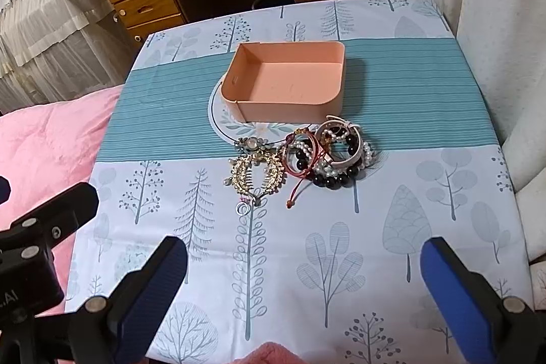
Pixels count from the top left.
**Next: the tree-print cloth at pixel <320, 277> or the pink tray at pixel <273, 82>, which is closer to the camera?**
The tree-print cloth

**Grasp planning: width of the pink tray at pixel <273, 82>? Roughly is fine. Don't use digits.**
Nineteen centimetres

